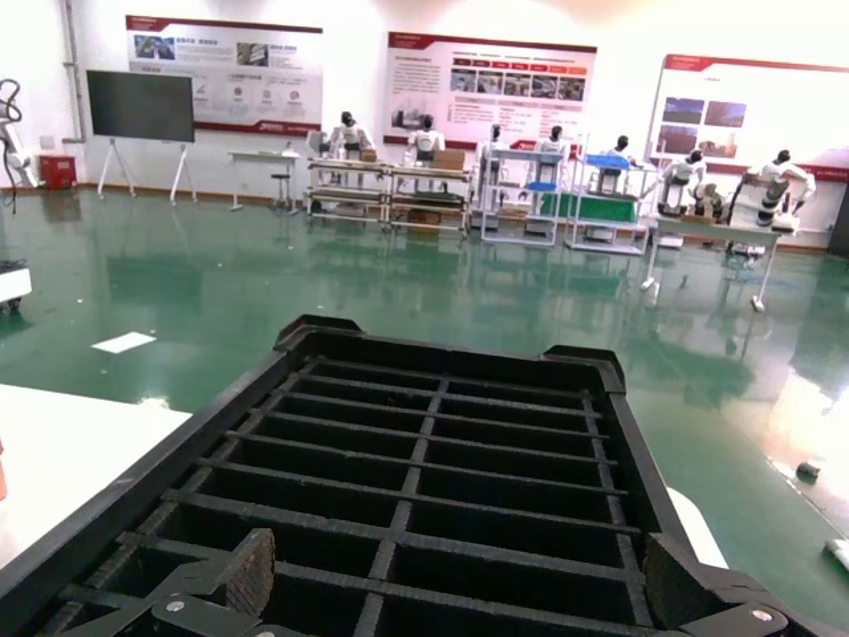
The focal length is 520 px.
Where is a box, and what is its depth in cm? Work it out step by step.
Position in the image: (57, 169)
Endpoints: (57, 155), (57, 189)
Apparent span = 189 - 155 = 34 px
Actual span ~ 40.0 cm
Depth = focal length * actual span / apparent span = 520 * 40.0 / 34 = 611.8 cm
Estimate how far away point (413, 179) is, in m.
6.02
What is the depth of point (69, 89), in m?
6.33
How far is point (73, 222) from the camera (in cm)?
521.6
